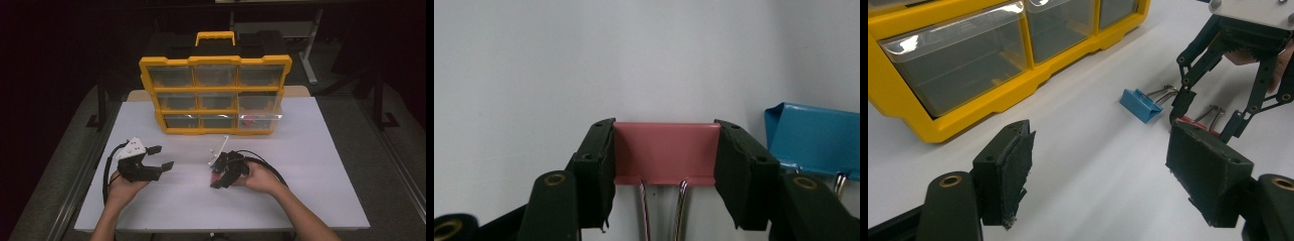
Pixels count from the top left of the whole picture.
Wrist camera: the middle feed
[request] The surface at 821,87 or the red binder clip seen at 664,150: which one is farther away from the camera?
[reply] the surface at 821,87
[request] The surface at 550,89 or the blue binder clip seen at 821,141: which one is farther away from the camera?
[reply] the surface at 550,89
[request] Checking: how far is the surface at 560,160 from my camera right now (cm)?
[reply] approximately 11.3 centimetres
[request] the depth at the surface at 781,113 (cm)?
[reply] approximately 9.4 centimetres
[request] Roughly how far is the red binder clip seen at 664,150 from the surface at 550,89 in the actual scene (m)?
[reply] approximately 0.072 metres
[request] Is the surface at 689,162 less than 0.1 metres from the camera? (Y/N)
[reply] Y
